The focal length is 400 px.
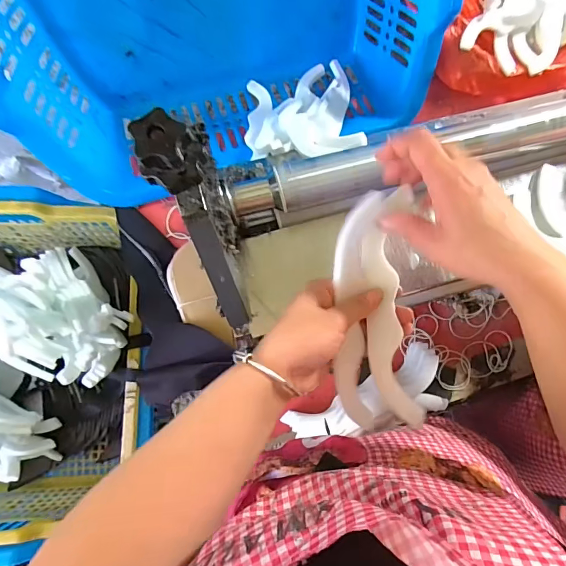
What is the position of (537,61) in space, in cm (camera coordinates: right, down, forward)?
(35.6, -30.1, 54.6)

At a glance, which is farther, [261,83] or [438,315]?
[261,83]

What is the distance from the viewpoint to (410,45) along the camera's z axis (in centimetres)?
57.6

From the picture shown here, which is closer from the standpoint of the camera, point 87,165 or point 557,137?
point 557,137

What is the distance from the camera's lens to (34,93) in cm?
57.5

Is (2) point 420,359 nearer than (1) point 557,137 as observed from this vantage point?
No

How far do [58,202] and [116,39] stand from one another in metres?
0.26

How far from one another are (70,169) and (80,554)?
18.77 inches

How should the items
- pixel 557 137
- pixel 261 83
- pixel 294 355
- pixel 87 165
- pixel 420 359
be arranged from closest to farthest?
pixel 294 355
pixel 557 137
pixel 420 359
pixel 87 165
pixel 261 83

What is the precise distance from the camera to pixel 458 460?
0.34 meters

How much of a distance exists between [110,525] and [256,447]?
0.10 metres

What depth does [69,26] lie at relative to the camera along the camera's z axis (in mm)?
625

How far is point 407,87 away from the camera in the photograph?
1.954 ft

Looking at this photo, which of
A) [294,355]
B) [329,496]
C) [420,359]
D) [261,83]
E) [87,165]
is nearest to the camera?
[329,496]

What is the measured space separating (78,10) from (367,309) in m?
0.55

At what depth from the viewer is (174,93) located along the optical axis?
0.69m

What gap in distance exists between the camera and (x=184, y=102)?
2.293 feet

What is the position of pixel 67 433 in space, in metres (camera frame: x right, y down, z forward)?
(-0.345, 0.256, 0.715)

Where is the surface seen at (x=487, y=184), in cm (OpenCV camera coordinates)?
(14.8, -6.9, 27.7)

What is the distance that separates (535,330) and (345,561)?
0.20 metres

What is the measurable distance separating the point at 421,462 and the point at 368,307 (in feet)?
0.49

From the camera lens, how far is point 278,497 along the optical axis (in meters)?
0.28

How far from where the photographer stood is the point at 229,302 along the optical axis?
384 millimetres
